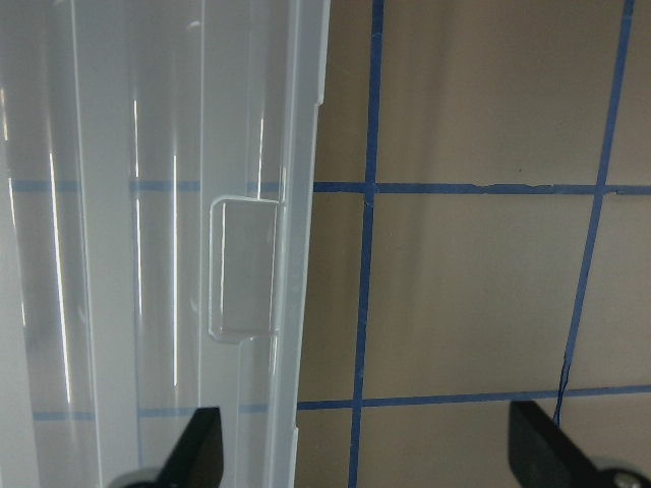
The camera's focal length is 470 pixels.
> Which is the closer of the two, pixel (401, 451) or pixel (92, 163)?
Pixel (92, 163), it seems.
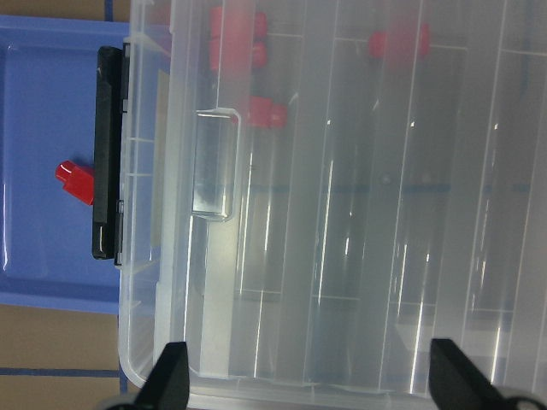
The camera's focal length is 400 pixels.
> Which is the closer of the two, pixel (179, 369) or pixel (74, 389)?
Pixel (179, 369), it seems.
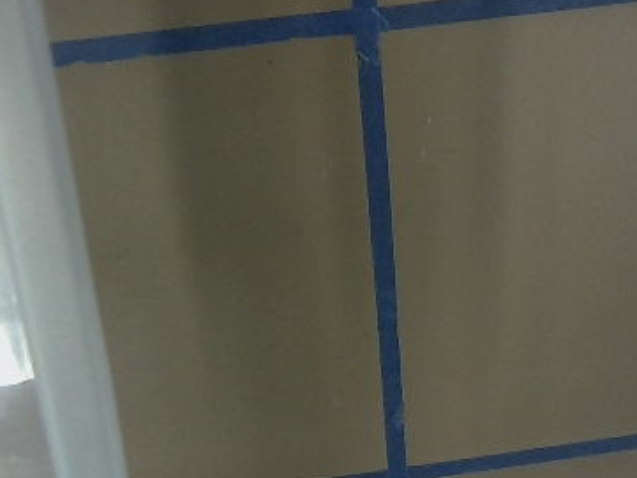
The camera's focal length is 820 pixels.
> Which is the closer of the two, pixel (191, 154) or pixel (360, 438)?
Pixel (191, 154), it seems.
